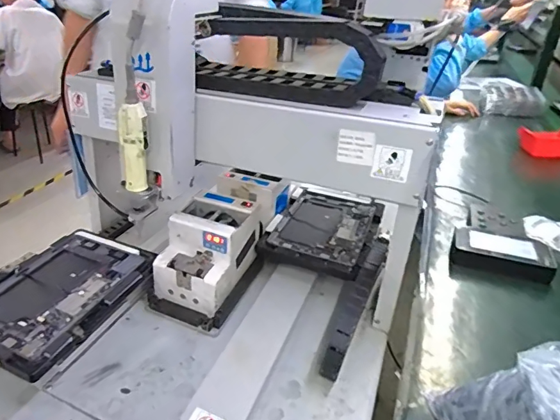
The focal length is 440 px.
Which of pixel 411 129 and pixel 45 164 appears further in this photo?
pixel 45 164

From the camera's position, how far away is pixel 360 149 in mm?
641

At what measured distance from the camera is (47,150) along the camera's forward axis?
2.581 m

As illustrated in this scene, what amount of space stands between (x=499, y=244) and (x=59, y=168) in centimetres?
251.3

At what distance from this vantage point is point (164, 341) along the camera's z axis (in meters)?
0.704

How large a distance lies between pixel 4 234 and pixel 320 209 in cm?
165.2

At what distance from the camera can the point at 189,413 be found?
1.886ft

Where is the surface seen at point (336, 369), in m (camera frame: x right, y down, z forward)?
(0.079, 0.235, 0.686)

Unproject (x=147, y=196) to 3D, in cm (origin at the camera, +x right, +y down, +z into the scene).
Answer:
(-21.2, -2.2, 67.4)

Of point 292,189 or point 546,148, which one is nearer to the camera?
point 292,189

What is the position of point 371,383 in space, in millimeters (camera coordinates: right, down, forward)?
(130, 254, 690)

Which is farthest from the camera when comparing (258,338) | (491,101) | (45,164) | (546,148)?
(45,164)

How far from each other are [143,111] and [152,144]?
0.220ft

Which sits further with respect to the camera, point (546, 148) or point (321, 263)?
point (546, 148)

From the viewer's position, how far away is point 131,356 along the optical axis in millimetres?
665

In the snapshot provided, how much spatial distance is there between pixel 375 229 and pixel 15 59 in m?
2.382

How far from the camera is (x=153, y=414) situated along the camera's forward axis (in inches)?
23.19

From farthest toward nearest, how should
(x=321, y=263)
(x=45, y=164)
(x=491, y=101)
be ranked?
(x=45, y=164), (x=491, y=101), (x=321, y=263)

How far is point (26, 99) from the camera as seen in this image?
229.8cm

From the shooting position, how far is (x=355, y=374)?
694mm

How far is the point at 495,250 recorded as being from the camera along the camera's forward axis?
0.887 m

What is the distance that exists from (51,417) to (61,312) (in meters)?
0.136

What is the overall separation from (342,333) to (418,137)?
0.932 feet
